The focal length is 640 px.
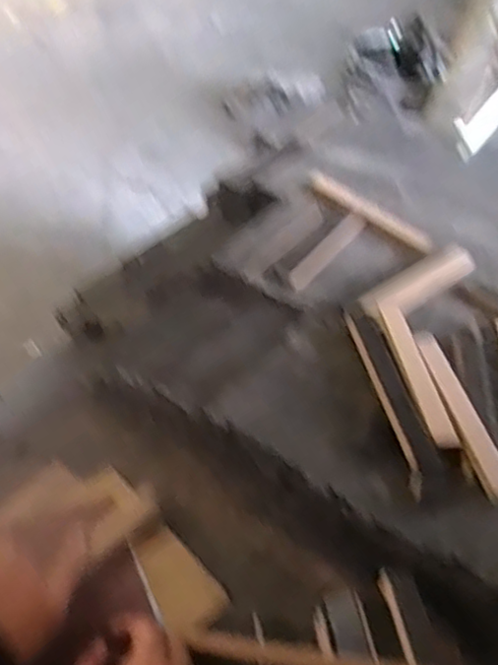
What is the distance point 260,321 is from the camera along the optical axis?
65.2cm

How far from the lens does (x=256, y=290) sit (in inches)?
26.88

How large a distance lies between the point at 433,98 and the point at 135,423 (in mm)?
1346

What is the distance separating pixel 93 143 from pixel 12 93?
0.36 meters

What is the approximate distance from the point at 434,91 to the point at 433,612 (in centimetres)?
144.8

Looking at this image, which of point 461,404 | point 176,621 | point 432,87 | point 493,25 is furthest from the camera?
point 432,87

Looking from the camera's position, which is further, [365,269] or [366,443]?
[365,269]

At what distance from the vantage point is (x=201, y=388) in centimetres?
58.3

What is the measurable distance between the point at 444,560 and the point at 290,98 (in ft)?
6.92

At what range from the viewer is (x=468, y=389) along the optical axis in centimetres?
60.7

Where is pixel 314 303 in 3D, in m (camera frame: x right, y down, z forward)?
(0.064, -0.026, 0.678)

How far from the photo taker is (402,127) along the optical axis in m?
1.29

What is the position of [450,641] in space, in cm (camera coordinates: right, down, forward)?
(14.7, 22.7, 46.5)

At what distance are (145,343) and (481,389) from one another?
31.8 centimetres

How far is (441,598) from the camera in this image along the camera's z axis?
47.1cm

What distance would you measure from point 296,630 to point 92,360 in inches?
13.78

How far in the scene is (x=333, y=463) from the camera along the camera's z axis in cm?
51.4

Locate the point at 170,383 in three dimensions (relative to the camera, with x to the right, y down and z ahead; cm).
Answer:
(-7.2, 4.8, 58.8)

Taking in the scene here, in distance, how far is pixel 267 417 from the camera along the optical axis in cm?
55.9

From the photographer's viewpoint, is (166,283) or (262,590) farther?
(166,283)

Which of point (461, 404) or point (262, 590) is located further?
point (461, 404)

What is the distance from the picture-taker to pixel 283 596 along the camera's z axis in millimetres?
500

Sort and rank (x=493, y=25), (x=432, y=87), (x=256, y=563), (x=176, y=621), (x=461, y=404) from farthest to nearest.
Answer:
(x=432, y=87)
(x=493, y=25)
(x=461, y=404)
(x=256, y=563)
(x=176, y=621)
